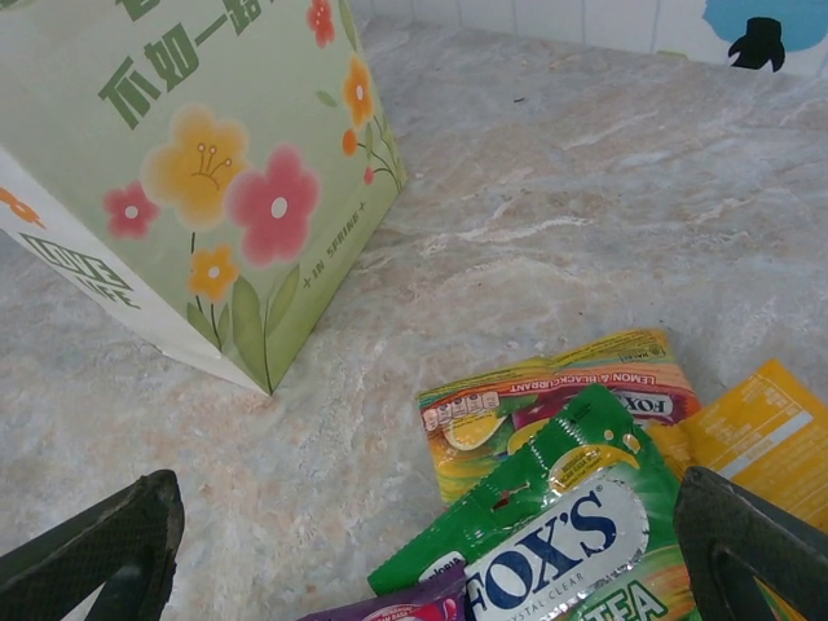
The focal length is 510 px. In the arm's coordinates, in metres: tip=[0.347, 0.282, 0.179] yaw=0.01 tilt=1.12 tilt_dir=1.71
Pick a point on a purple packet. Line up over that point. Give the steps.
Purple packet: pixel (432, 600)
Spot straight below the gripper: (511, 593)
Error right in the image ≈ -0.030 m
Error up in the image ≈ -0.002 m
Image right, in the arm's axes = (cos(yaw), sin(yaw)) = (cos(0.01), sin(0.01)) = (1.000, 0.010)
Image up, in the arm's axes = (-sin(yaw), cos(yaw)) = (-0.010, 1.000)
Move = error right × image right + error up × image up = -0.030 × (1.000, 0.010) + (-0.002) × (-0.010, 1.000) = (-0.030, -0.002) m
Goal = tip + move = (0.347, 0.282) + (-0.030, -0.002) = (0.317, 0.280) m
Distance to move = √((-0.030)² + (-0.002)²) = 0.030 m
Lined up already (within 0.02 m)? 0.030 ≥ 0.02, so no
